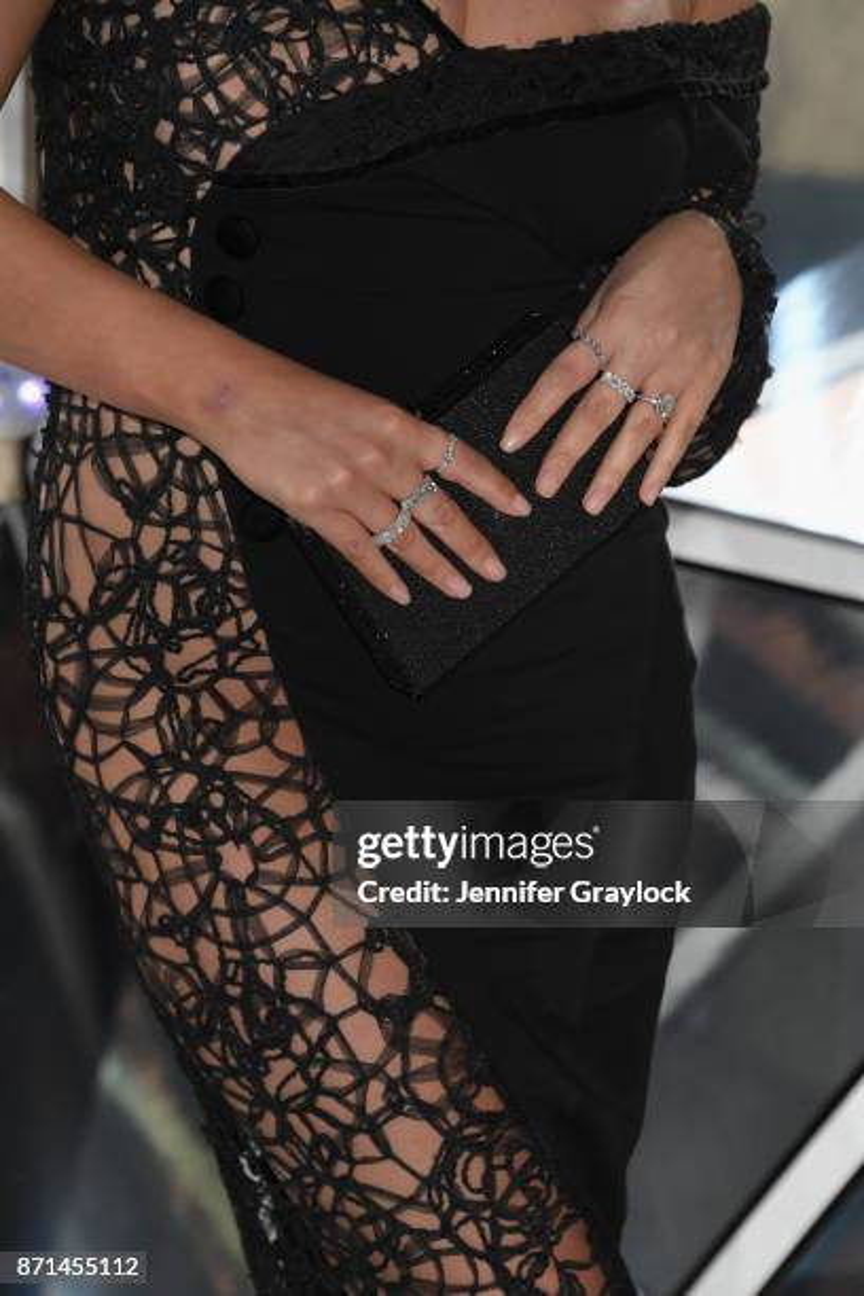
Q: How far apart, point to point, are the point at column 697, row 227 and the black glitter clutch near column 517, row 538, in centimeters?
A: Estimated: 22 cm.
Q: Now find how far the point at column 106, row 447 is from the point at column 75, row 530. (Unit: centimeters)
A: Straight line: 5 cm.
Q: Where along the depth axis is the black glitter clutch near column 517, row 538, counting from the camera, in centimeters?
A: The camera is 125 cm from the black glitter clutch near column 517, row 538.
Q: Along the viewing direction, how far away is the point at column 106, row 447, in centimeters?
A: Maybe 128 cm.
Q: what is distance of the point at column 697, row 227 to the camera
(Unit: centimeters)
A: That's 133 cm.
